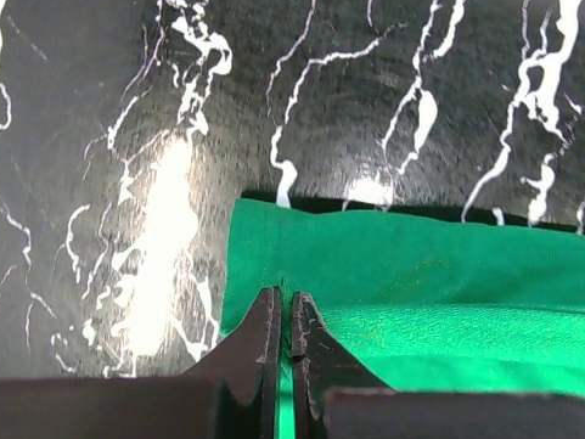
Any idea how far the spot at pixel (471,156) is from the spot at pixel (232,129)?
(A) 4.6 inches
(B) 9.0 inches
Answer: A
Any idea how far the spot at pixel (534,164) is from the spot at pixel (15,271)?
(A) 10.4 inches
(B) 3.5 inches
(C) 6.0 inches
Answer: A
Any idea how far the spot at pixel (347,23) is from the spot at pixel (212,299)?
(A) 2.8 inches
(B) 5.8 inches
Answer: B
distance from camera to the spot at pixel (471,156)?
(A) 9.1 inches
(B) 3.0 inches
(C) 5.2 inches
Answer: A
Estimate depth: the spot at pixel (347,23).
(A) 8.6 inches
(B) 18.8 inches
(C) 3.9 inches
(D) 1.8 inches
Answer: A
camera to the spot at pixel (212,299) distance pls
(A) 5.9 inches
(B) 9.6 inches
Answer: B
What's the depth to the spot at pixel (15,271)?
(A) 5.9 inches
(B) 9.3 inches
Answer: B
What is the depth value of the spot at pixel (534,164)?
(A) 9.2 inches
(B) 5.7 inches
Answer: A
